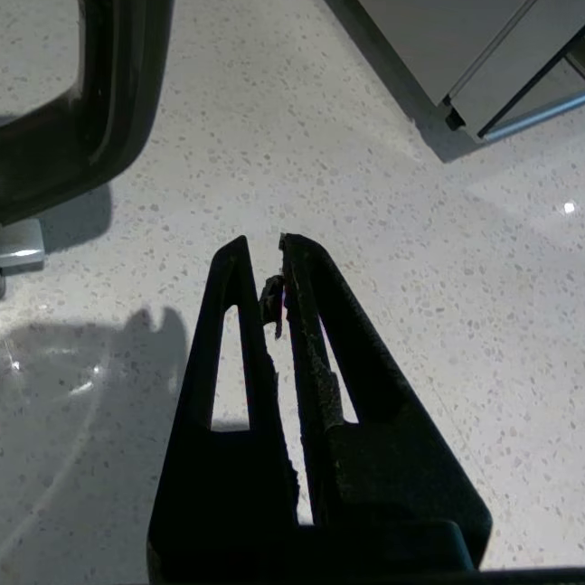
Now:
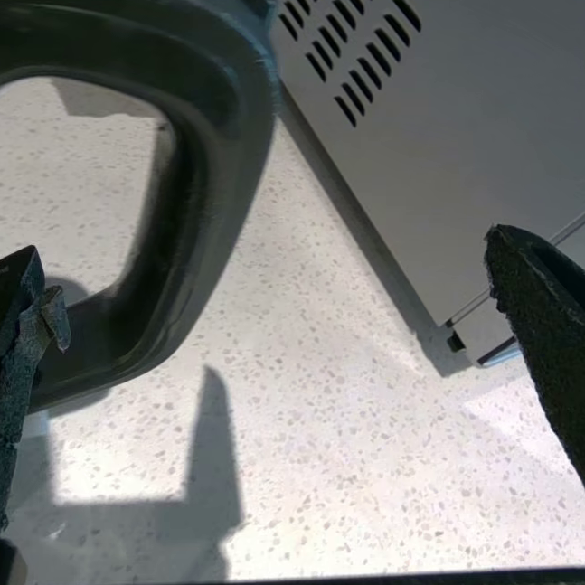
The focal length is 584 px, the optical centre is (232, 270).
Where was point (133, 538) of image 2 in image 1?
[129, 328]
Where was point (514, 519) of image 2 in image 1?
[519, 293]
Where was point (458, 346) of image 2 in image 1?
[458, 124]
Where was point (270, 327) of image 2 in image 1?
[256, 125]
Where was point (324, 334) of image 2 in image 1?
[314, 128]
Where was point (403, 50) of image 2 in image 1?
out of view
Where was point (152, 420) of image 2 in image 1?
[138, 222]
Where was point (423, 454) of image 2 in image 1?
[423, 238]
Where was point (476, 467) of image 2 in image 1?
[479, 247]
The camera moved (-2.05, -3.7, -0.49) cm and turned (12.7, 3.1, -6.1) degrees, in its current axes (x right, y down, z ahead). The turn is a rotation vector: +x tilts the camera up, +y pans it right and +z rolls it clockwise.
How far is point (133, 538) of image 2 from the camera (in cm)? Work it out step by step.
Match in image 1: (129, 328)
Lens distortion: small
With the camera's turn undone = (129, 328) rotated by (-12.7, -3.1, 6.1) degrees = (77, 451)
Parallax in y = 451 - 538 = -87 px
Pixels from centre = 451 - 270 = 181 px
Depth = (focal length * move down - pixels from centre * move ahead) / parallax = (584 * (-3.7) - 181 * (-0.49)) / (-87) = (-2160.8 - (-88.69)) / (-87) = -2072.11 / (-87) = 23.8 cm
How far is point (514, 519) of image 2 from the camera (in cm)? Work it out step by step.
Match in image 1: (519, 293)
Lens distortion: small
With the camera's turn undone = (519, 293) rotated by (-12.7, -3.1, 6.1) degrees = (480, 453)
Parallax in y = 453 - 519 = -66 px
Pixels from centre = 453 - 270 = 183 px
Depth = (focal length * move down - pixels from centre * move ahead) / parallax = (584 * (-3.7) - 183 * (-0.49)) / (-66) = (-2160.8 - (-89.67)) / (-66) = -2071.13 / (-66) = 31.4 cm
